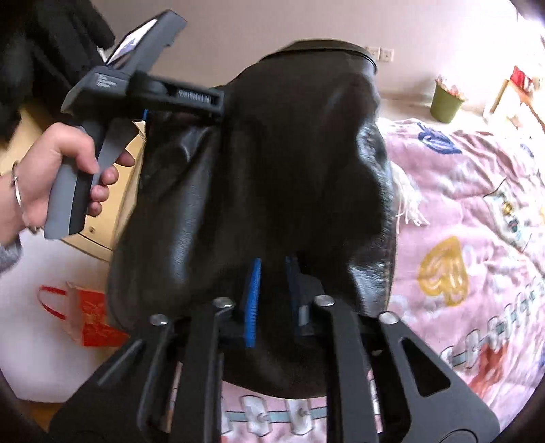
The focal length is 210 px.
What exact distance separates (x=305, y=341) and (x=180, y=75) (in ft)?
4.79

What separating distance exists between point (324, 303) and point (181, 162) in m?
0.15

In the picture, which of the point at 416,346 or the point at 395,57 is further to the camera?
the point at 395,57

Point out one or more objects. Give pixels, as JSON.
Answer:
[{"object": "large black leather jacket", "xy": [259, 164]}, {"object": "red paper bag", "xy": [92, 320]}, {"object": "green bin", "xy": [446, 102]}, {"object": "pink bed cover", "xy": [476, 211]}]

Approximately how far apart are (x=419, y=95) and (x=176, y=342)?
1782mm

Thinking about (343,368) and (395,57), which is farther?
(395,57)

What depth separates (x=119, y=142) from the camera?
5.28 inches

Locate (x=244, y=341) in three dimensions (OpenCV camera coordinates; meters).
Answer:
(-0.010, 0.045, 0.065)

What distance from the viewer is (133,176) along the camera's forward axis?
43.44 inches

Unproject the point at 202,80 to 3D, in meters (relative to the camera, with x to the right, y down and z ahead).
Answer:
(-0.446, -0.869, 1.074)

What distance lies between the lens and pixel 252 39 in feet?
2.77

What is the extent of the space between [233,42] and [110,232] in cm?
127.0

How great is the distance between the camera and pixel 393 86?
1053 mm

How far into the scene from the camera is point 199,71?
3.306 feet

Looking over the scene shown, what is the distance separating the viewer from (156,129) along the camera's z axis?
0.16m

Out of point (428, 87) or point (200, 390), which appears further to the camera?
point (428, 87)

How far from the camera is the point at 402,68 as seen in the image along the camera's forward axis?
2.984 ft

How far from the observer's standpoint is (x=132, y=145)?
113.7 cm
